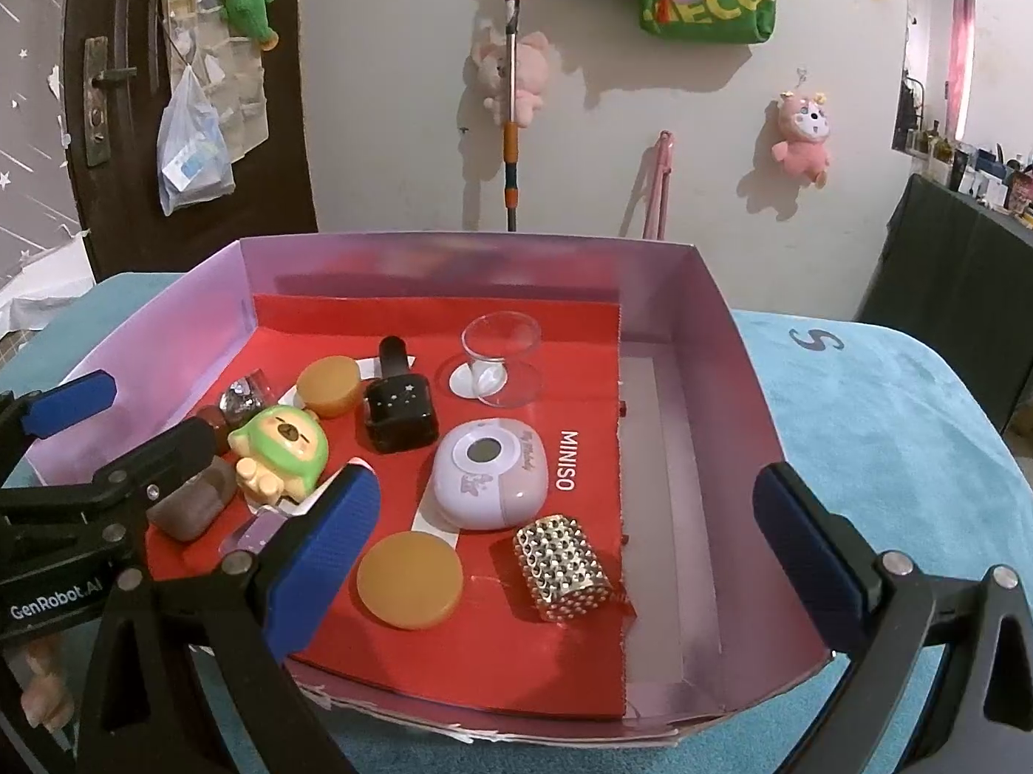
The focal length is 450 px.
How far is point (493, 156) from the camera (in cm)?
115.1
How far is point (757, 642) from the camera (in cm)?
10.3
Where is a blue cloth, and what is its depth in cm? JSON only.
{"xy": [881, 430], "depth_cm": 21.4}
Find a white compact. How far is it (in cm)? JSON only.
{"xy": [488, 479], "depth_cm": 15.9}
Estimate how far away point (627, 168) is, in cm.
113.3
